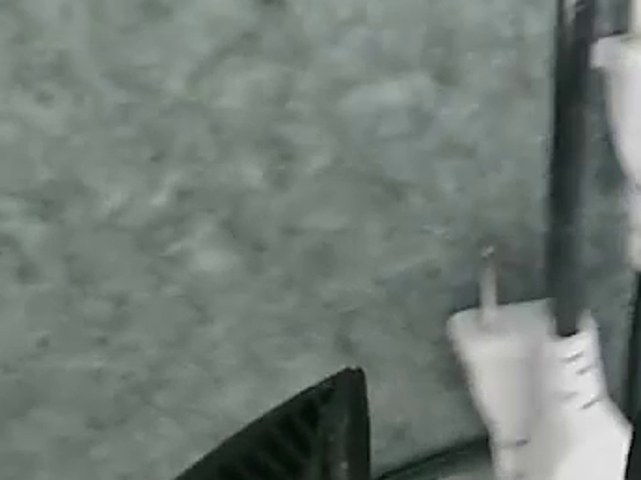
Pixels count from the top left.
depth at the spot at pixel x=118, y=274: 14.9 centimeters.
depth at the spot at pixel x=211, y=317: 15.4 centimeters.
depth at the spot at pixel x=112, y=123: 13.9 centimeters.
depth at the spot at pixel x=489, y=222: 15.0 centimeters.
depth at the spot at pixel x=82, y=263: 14.8 centimeters.
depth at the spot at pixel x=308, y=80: 13.8 centimeters.
